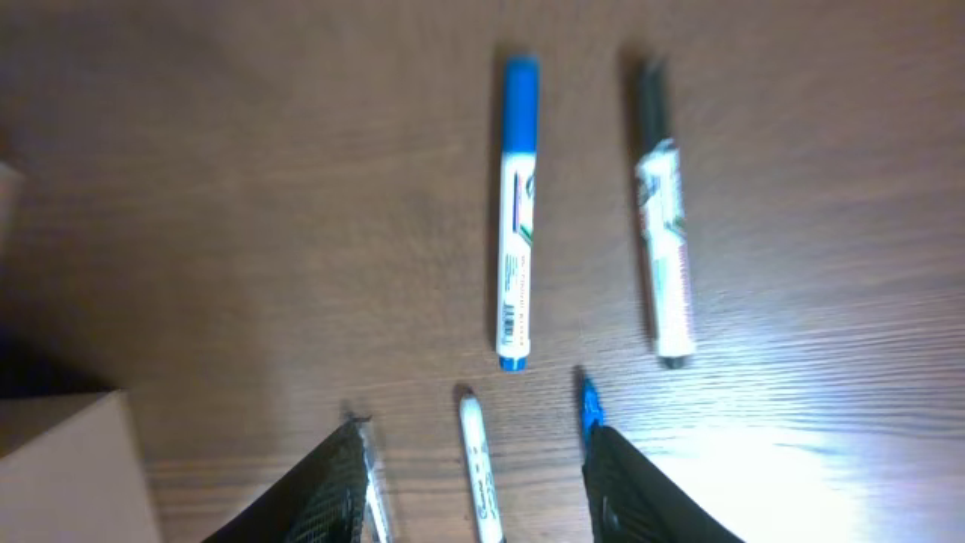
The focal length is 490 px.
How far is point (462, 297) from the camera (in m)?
0.246
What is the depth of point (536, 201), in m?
0.234
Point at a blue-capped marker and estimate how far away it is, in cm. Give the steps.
Location: (520, 113)
Opposite edges: (511, 370), (522, 58)
Size in the image = sqrt((522 - 511)^2 + (370 - 58)^2) = 312 px
True size ≈ 14.2 cm
Distance from the camera = focal length * true size / size in the image = 490 * 14.2 / 312 = 22.3 cm
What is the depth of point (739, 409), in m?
0.254
